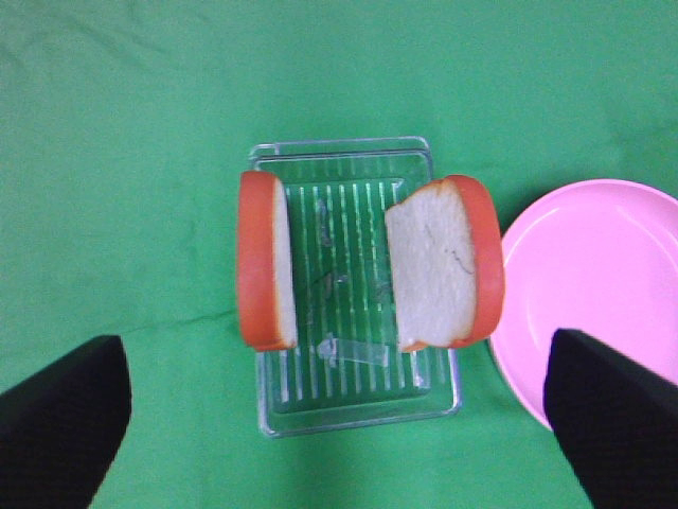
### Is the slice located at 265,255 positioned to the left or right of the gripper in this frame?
Left

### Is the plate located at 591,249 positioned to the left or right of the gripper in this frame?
Right

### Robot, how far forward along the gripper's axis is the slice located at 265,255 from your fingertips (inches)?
About 5.8 in

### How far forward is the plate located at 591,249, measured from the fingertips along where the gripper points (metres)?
About 0.293 m

